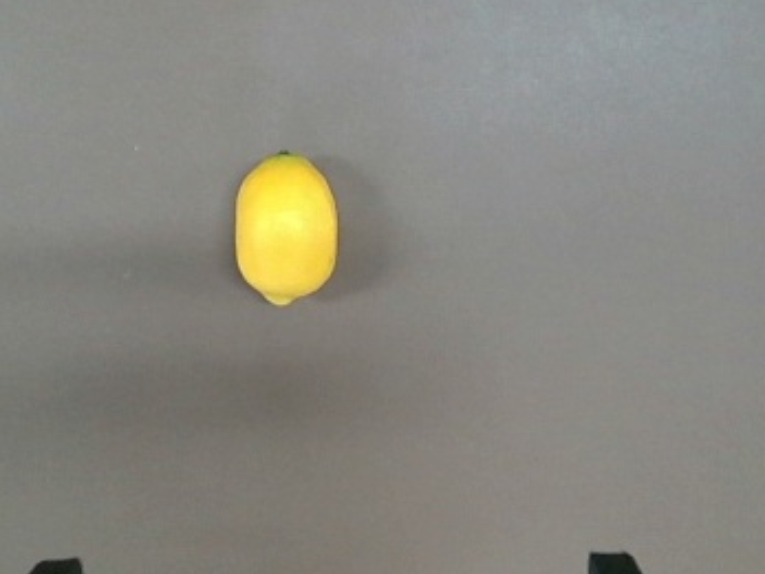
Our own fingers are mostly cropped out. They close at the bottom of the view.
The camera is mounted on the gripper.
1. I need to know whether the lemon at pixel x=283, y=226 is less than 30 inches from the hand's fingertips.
Yep
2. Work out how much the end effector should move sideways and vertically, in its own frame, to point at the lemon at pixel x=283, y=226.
Left 1.9 inches, then up 1.6 inches
